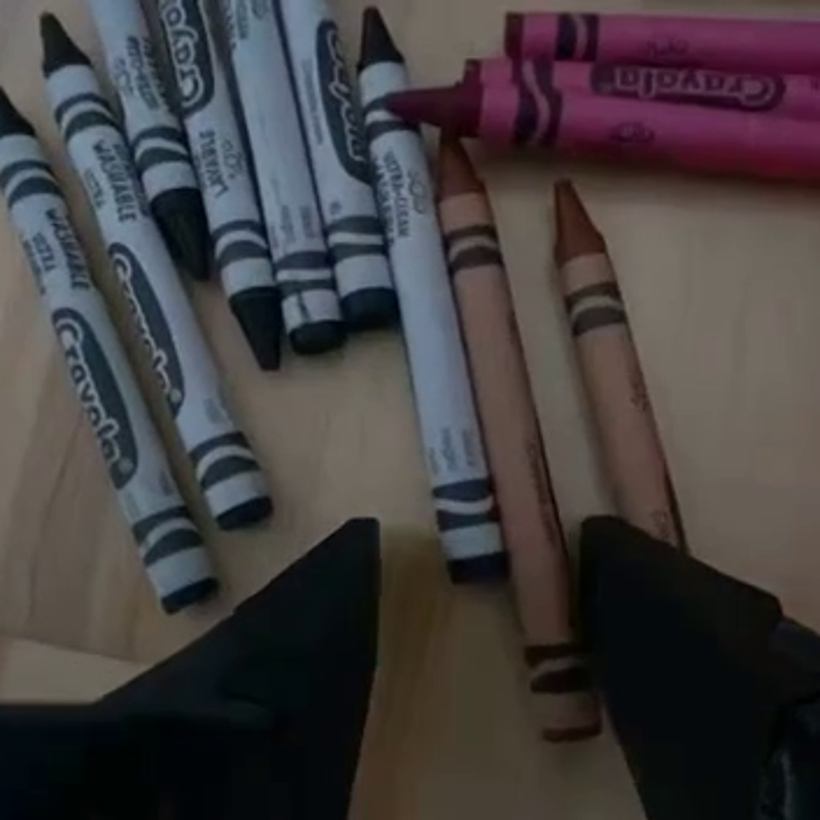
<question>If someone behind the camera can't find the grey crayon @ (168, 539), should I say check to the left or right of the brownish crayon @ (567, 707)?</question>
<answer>Left.</answer>
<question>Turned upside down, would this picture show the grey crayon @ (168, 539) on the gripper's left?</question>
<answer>No.</answer>
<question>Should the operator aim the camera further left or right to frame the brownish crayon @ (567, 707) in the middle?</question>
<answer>Right.</answer>
